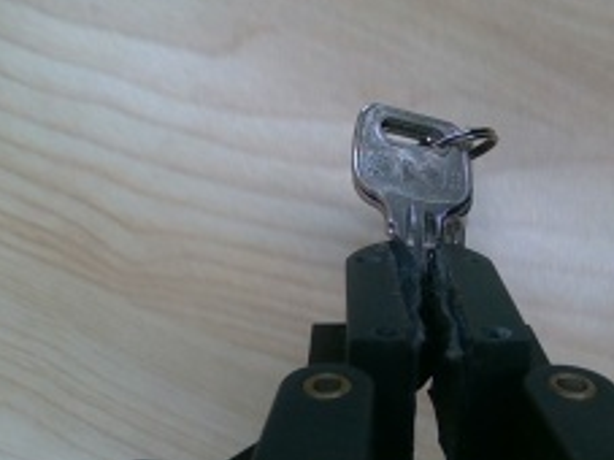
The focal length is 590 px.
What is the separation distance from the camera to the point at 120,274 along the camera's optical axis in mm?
164

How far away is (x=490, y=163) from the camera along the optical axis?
0.517ft

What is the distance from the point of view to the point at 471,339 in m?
0.08

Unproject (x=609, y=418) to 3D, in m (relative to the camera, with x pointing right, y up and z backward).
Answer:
(0.035, -0.022, -0.063)

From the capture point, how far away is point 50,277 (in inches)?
6.52

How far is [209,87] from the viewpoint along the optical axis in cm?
16.9

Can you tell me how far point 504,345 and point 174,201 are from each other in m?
0.11

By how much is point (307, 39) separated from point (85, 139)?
0.221 ft

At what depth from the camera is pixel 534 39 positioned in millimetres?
161

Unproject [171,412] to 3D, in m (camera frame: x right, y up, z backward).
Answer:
(-0.035, -0.048, -0.156)

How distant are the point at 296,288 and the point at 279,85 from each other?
57mm

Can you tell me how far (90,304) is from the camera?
163mm

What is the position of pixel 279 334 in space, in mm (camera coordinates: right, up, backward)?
(-7, -28, -156)

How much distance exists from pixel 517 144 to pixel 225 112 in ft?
0.27

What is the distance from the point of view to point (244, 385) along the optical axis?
6.12 inches

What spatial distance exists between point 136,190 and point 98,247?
1.8 cm

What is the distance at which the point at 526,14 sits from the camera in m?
0.16

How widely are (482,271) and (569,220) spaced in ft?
0.23
